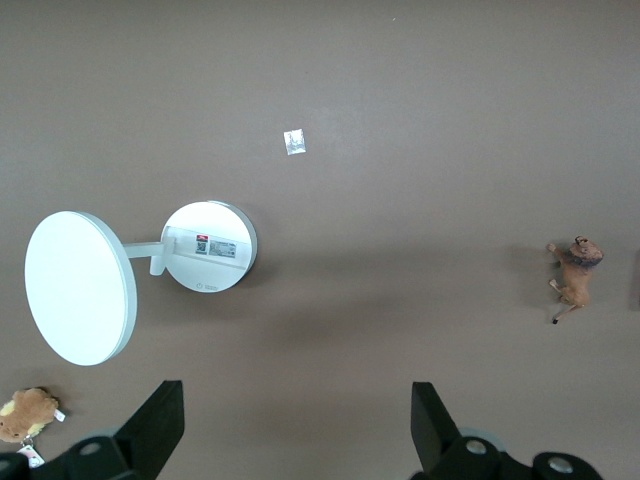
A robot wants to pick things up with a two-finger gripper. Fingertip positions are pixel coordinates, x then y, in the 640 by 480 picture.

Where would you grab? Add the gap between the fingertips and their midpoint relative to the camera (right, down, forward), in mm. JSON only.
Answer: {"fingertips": [[544, 254], [603, 264]], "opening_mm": 76, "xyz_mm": [314, 19, 481]}

